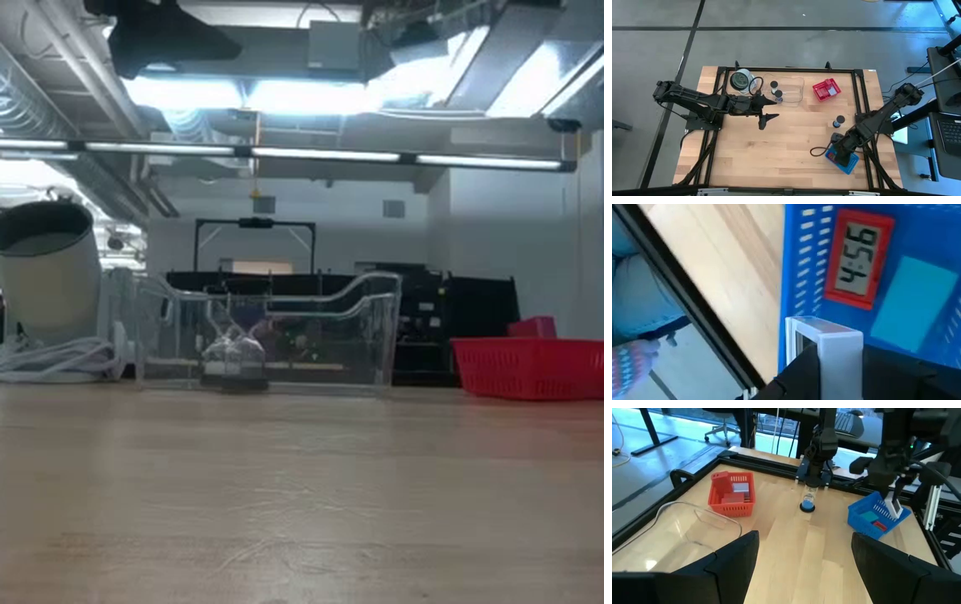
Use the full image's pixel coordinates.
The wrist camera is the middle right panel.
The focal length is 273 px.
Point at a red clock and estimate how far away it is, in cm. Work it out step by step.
Location: (855, 259)
Edges: (844, 304), (867, 212)
Apparent size = sqrt((867 - 844)^2 + (304 - 212)^2) = 95 px
Physical size: about 6.3 cm
Distance from the camera = focal length * physical size / apparent size = 273 * 6.3 / 95 = 18.1 cm
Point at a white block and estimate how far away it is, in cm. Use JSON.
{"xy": [838, 372], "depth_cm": 9.2}
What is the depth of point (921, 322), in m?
0.178
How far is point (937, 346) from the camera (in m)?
0.192
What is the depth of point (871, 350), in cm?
9.4
